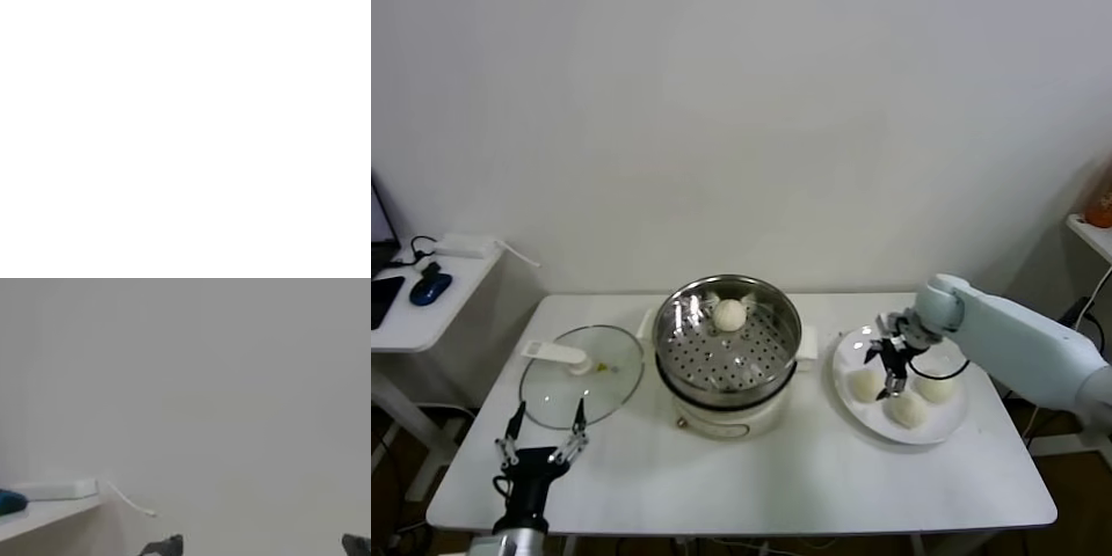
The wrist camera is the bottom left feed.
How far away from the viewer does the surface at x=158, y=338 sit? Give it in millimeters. Depth: 703 mm.
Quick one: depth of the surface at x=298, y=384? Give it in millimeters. Around 641 mm.
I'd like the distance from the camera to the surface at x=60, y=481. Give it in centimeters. Estimated at 69.2 cm.
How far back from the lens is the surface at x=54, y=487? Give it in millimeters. Looks like 660 mm.
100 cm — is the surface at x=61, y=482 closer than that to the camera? yes
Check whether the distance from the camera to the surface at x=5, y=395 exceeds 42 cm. yes
